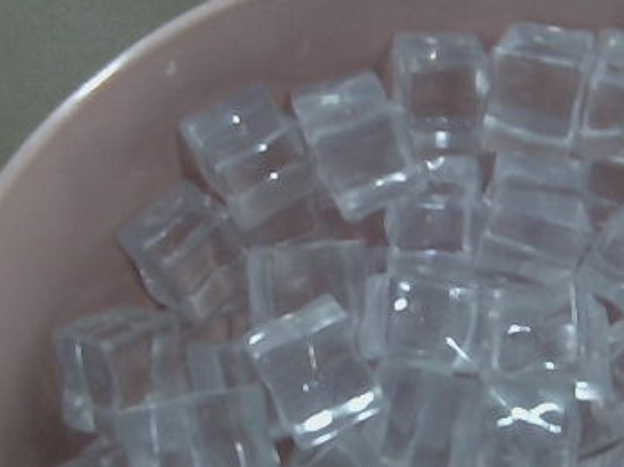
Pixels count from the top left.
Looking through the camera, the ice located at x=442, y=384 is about 0.177 m away.
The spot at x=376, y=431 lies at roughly 0.175 m from the camera.
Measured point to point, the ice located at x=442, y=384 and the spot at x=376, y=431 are 0.018 m apart.
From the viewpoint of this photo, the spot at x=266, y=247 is 0.190 m away.
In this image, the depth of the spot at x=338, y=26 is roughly 0.186 m.
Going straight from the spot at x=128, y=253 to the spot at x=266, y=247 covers 0.031 m.
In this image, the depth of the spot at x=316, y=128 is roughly 0.186 m.
